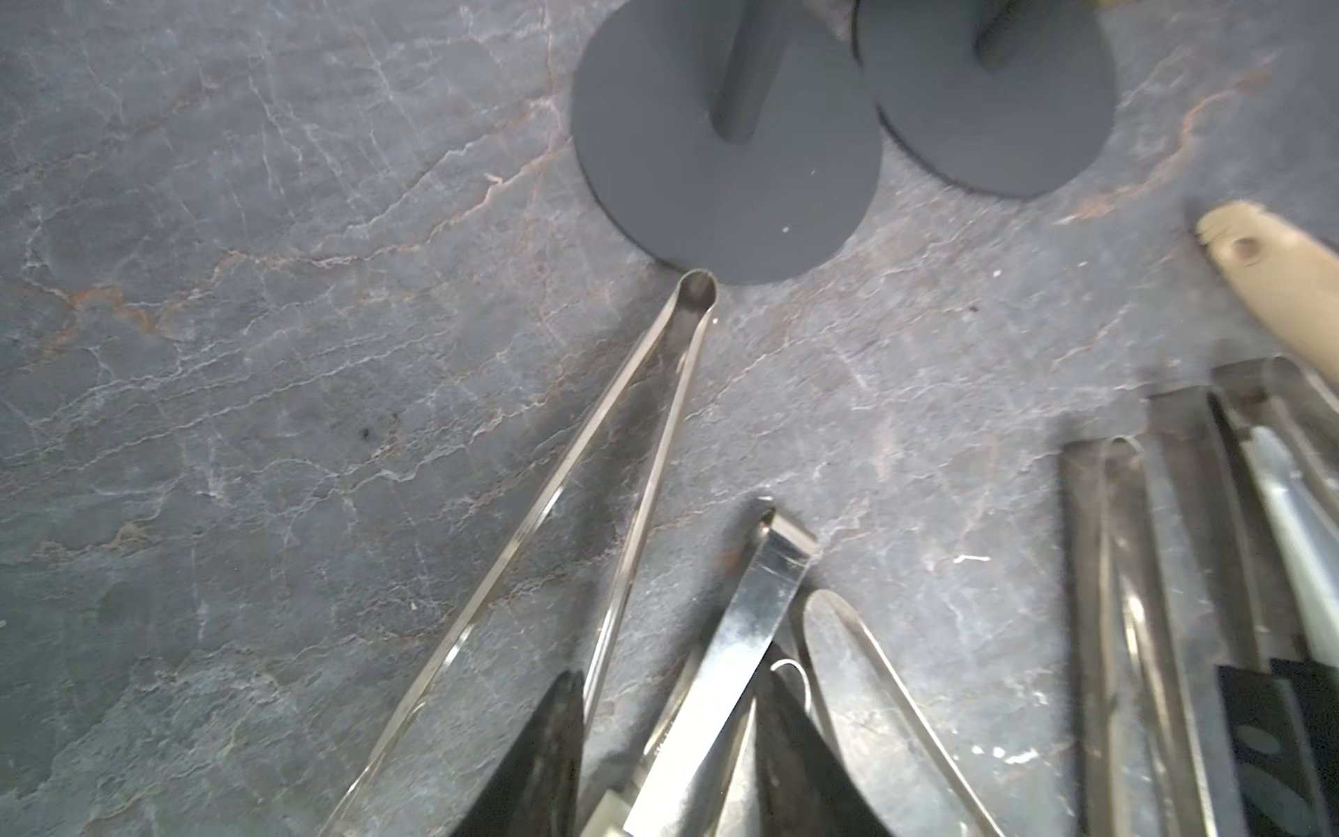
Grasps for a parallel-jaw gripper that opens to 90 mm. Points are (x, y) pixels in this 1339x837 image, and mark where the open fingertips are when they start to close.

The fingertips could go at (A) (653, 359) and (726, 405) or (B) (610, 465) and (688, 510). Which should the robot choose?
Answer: B

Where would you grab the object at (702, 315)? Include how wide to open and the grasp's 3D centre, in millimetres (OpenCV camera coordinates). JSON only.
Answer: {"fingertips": [[624, 444], [695, 464]], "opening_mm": 28, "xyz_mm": [-2, 11, 181]}

